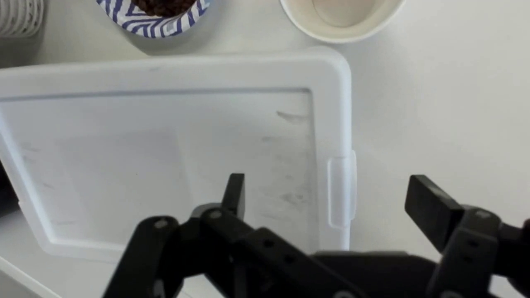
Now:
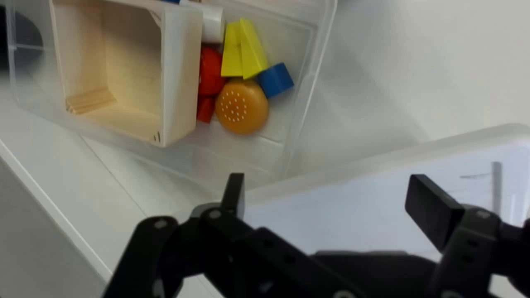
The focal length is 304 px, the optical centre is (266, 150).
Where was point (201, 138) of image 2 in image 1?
hidden
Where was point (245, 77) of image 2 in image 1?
hidden
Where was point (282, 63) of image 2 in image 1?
hidden
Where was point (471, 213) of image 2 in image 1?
on the gripper
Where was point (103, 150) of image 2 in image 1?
hidden
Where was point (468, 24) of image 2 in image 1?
[469, 30]
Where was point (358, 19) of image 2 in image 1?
[354, 58]
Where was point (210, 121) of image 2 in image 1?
hidden
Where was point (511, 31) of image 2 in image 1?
[518, 23]
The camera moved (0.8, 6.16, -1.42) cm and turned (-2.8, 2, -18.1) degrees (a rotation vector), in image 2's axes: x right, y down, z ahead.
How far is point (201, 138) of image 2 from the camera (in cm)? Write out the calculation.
Same point in image 1: hidden, so can't triangulate
Depth ≈ 42.5 cm
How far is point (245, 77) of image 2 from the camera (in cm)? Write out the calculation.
Same point in image 1: hidden, so can't triangulate
Depth ≈ 34.7 cm
